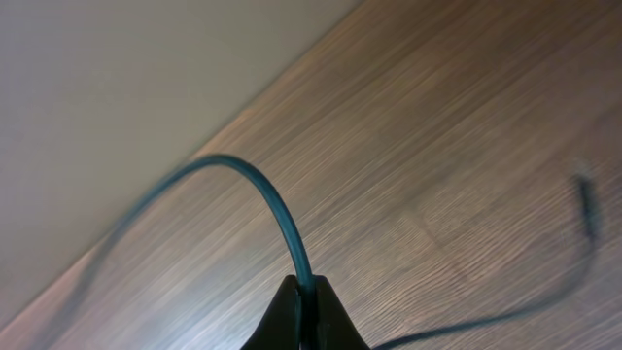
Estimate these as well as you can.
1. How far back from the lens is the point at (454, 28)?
Approx. 16.0 inches
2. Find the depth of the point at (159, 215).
Approx. 19.6 inches
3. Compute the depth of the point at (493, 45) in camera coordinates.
Approx. 14.9 inches
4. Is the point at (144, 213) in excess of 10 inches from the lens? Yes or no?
Yes
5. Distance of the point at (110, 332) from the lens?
Approx. 18.0 inches
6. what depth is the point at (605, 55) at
Approx. 12.8 inches
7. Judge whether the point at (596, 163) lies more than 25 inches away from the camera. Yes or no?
No
